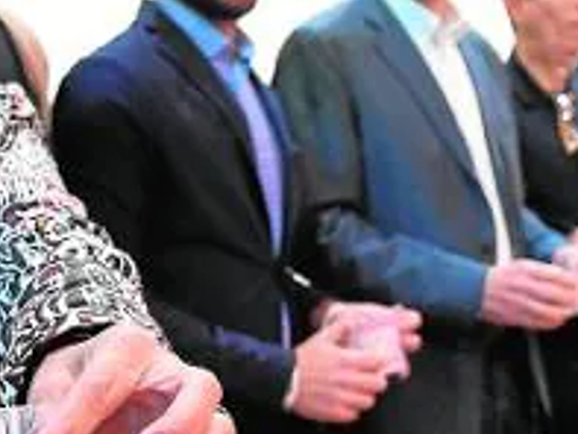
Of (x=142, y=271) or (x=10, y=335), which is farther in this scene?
(x=142, y=271)

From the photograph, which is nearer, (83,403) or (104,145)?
(83,403)

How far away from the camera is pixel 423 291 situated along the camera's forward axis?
272 cm

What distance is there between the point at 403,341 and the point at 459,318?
14.6 inches

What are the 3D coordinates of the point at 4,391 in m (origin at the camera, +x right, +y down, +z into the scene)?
(-0.23, 0.14, 1.18)

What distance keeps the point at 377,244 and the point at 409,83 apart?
333 millimetres

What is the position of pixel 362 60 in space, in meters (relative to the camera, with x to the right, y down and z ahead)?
(0.14, -0.30, 2.84)

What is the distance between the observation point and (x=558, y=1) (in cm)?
358

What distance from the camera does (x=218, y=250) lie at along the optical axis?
2.22m

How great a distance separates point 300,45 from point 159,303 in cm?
82

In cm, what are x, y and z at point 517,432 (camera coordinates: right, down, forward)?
(45, 43, 297)

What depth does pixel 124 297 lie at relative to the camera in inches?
46.0

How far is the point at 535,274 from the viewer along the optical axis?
2.75 meters

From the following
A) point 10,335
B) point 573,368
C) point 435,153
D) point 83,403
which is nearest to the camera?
point 83,403

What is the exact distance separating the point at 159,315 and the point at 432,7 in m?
1.12

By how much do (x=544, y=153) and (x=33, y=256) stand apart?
243cm

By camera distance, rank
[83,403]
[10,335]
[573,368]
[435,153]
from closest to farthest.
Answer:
[83,403] < [10,335] < [435,153] < [573,368]

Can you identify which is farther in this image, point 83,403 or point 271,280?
point 271,280

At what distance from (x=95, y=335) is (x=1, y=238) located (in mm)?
142

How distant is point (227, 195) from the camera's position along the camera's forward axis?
221cm

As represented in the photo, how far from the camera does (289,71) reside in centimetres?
283

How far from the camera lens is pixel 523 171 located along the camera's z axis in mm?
3479

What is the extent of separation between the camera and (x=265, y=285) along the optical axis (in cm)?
228
